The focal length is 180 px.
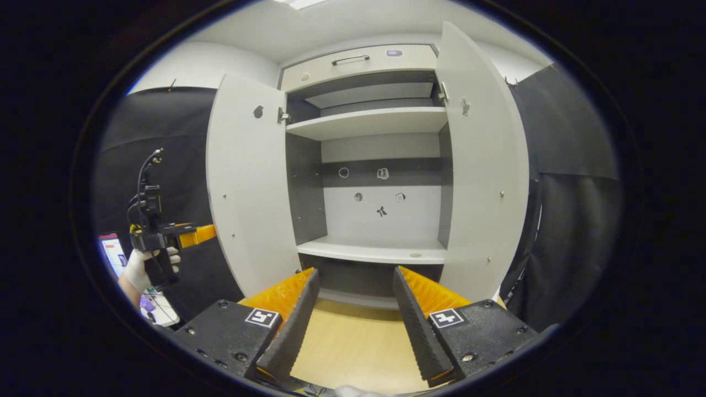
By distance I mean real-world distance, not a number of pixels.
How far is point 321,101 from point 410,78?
35.9cm

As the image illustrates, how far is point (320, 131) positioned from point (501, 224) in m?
0.567

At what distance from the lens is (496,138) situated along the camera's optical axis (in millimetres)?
144

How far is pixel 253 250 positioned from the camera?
0.412 meters

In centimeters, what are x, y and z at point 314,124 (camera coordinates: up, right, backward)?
(25.7, -11.6, -45.7)

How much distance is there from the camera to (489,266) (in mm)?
164

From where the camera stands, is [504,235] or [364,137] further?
[364,137]

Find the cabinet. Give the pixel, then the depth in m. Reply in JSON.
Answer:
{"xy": [380, 166], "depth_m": 0.719}

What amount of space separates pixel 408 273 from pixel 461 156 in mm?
296

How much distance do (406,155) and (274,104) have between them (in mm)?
528

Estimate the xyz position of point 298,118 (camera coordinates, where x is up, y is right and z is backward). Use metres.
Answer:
(0.348, -0.202, -0.555)

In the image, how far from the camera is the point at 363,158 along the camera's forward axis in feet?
2.360

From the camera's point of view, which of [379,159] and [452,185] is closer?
[452,185]

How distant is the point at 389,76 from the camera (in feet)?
1.299

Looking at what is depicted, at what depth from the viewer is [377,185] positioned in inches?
29.17

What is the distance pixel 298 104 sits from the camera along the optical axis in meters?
0.534

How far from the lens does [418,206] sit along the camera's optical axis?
2.329 ft

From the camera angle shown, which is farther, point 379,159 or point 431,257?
point 379,159
